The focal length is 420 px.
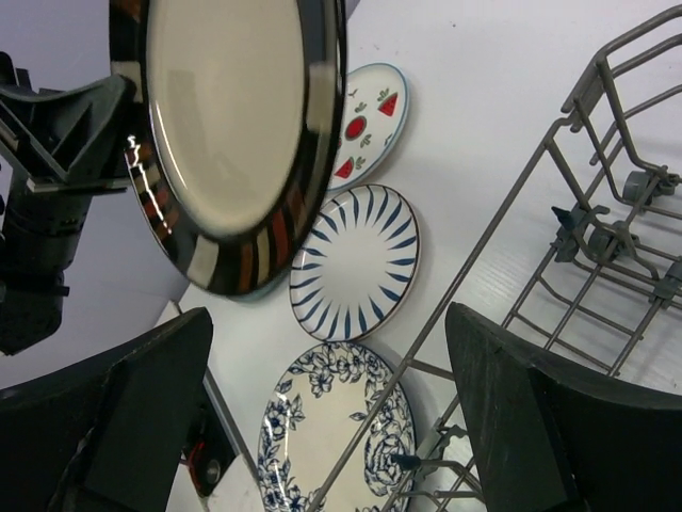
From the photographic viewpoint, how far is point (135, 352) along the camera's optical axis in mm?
100

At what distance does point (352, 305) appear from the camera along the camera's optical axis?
494mm

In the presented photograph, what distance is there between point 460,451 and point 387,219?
0.26 meters

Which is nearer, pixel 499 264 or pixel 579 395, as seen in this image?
pixel 579 395

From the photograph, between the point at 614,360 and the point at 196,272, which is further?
the point at 614,360

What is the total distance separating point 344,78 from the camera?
144 mm

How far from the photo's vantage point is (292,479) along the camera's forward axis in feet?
1.52

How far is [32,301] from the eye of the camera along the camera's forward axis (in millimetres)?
363

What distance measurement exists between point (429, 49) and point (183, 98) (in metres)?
0.43

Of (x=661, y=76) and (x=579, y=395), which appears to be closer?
(x=579, y=395)

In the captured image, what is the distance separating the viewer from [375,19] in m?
0.69

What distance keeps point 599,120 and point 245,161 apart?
0.34m

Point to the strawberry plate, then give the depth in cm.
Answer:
(368, 120), 59.6 cm

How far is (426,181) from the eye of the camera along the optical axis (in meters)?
0.49

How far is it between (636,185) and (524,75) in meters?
0.20

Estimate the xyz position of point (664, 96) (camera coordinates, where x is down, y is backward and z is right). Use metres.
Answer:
(-0.102, -0.261, 0.201)

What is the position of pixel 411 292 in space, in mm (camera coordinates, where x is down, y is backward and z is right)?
(36, -448, 73)

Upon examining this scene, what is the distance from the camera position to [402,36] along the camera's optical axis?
61.8cm
